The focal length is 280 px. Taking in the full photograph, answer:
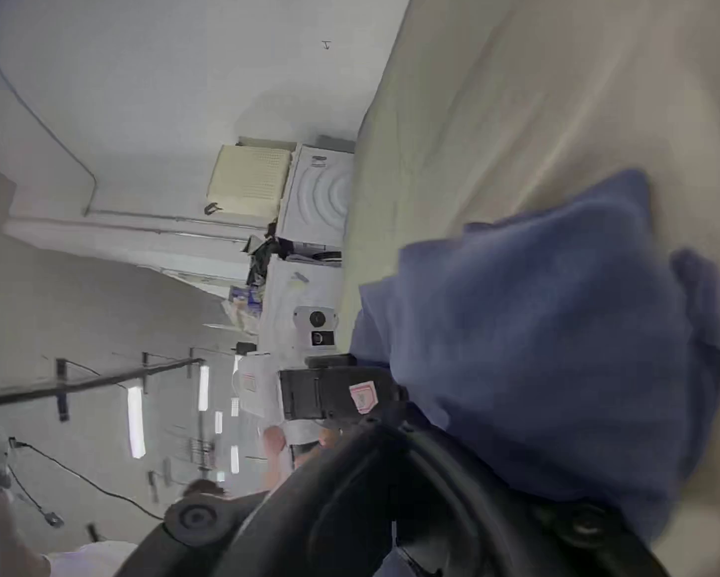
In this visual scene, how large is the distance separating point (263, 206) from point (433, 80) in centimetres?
146.2

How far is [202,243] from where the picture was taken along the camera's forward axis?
2106 millimetres

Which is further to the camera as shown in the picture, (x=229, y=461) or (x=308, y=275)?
(x=229, y=461)

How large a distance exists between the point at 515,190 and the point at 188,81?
167.4 cm

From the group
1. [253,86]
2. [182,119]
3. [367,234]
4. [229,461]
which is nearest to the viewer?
[367,234]

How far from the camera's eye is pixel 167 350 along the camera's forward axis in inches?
176.29

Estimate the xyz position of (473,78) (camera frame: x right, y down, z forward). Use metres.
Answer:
(0.082, -0.162, 0.165)

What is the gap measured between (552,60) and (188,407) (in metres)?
5.87

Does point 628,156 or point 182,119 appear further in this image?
point 182,119

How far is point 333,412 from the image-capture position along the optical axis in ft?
0.59

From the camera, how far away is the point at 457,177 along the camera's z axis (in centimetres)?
18.9

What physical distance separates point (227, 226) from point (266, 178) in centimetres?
86.6

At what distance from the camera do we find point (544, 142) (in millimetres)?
97

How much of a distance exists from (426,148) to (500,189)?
0.541 feet

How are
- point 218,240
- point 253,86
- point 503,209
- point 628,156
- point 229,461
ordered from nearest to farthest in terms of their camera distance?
point 628,156
point 503,209
point 253,86
point 218,240
point 229,461

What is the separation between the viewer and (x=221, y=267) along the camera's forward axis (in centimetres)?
225.4

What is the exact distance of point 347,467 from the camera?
6.7 cm

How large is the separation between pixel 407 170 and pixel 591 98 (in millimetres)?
282

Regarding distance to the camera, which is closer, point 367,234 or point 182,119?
point 367,234

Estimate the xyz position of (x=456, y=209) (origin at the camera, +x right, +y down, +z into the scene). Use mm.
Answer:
(68, -57, 187)

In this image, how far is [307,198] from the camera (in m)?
1.36

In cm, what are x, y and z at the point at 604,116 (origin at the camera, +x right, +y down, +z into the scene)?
(8.5, -6.2, 6.2)

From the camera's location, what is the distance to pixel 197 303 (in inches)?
186.60
